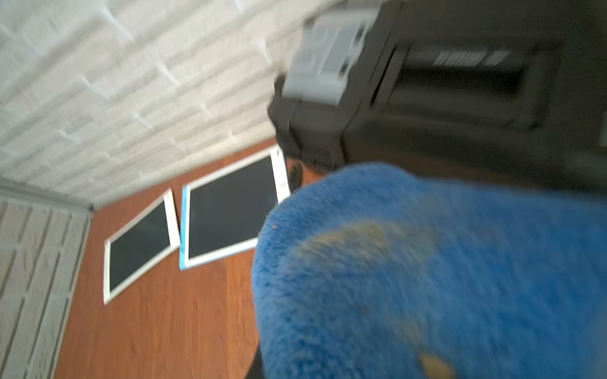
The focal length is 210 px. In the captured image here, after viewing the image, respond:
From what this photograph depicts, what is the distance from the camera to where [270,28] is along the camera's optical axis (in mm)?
313

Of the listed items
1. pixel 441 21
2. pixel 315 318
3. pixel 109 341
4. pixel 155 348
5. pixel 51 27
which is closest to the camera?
pixel 315 318

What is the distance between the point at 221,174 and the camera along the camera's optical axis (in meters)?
0.500

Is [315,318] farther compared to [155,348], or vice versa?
[155,348]

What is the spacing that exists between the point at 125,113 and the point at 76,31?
0.138m

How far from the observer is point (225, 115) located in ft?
1.434

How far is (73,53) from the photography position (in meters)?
0.301

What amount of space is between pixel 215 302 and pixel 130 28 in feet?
1.399

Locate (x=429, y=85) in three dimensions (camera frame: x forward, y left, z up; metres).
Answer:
(0.199, -0.125, 0.089)

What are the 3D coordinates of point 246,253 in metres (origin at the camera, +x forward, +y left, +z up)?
(0.410, 0.095, -0.119)

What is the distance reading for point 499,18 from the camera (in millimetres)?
197

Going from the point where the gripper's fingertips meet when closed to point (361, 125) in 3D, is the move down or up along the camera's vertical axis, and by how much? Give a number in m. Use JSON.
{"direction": "up", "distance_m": 0.109}

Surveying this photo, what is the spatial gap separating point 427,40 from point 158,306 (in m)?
0.614

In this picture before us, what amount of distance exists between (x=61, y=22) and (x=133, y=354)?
54.7 centimetres

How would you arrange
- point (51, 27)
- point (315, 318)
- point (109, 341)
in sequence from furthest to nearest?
point (109, 341)
point (51, 27)
point (315, 318)

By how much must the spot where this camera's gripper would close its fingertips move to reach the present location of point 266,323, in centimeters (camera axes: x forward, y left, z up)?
(-2.1, 1.1, 0.6)

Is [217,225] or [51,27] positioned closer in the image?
[51,27]

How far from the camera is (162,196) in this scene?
55.4cm

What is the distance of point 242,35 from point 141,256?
0.508 m

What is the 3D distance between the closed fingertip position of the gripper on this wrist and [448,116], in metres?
0.190

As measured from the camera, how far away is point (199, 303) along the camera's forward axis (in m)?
0.417

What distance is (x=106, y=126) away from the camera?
41.7 centimetres

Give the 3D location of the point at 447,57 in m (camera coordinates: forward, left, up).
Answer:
(0.197, -0.141, 0.113)

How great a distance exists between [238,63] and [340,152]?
236 mm

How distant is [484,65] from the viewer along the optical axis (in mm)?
183

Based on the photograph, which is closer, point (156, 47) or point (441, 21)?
point (441, 21)

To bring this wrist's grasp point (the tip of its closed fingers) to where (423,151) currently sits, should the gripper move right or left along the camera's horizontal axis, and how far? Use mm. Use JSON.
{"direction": "right", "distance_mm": 118}
